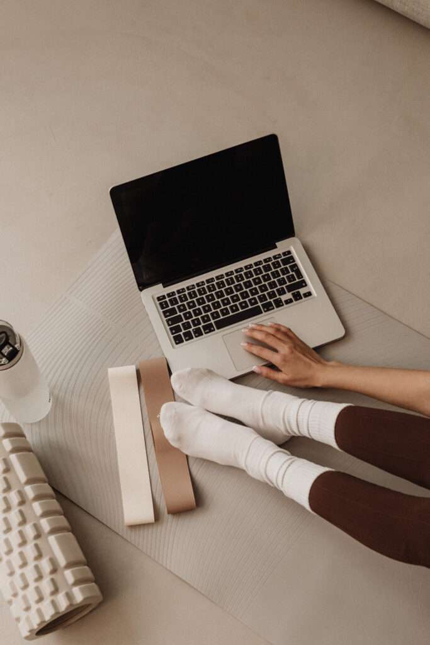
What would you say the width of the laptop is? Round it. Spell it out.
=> thirty-one centimetres
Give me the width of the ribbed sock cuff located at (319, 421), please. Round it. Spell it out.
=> ten centimetres
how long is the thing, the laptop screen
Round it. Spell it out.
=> thirty-one centimetres
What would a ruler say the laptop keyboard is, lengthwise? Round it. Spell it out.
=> twenty-seven centimetres
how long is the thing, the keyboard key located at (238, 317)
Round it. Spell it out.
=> nine centimetres
